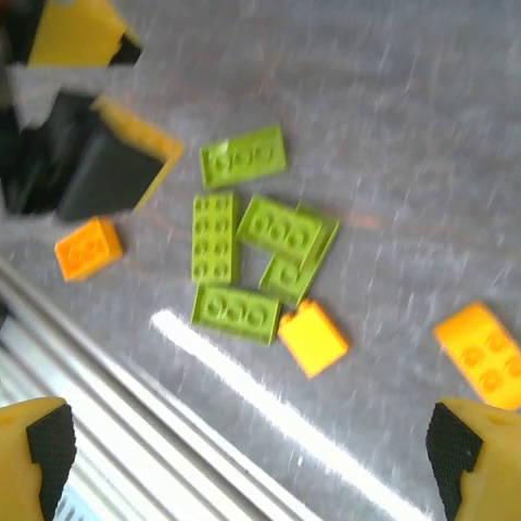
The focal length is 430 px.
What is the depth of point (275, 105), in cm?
31.9
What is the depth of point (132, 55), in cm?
25.3
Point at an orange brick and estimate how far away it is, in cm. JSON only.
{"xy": [490, 354], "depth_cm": 24.2}
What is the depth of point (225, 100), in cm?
33.4
